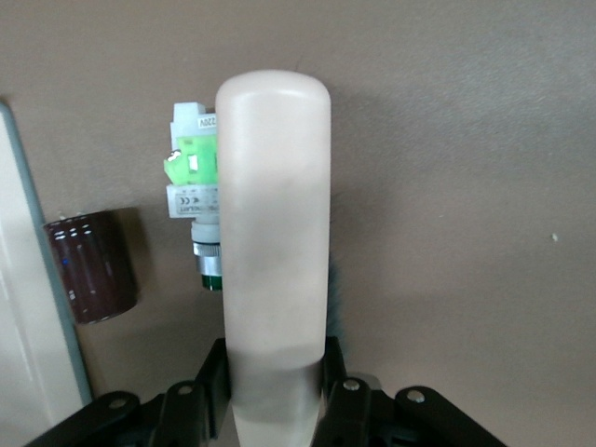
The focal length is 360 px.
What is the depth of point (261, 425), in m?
0.139
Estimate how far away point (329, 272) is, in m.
0.179
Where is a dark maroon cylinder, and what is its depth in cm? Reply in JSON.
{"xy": [88, 242], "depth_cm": 17.0}
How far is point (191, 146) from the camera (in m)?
0.156
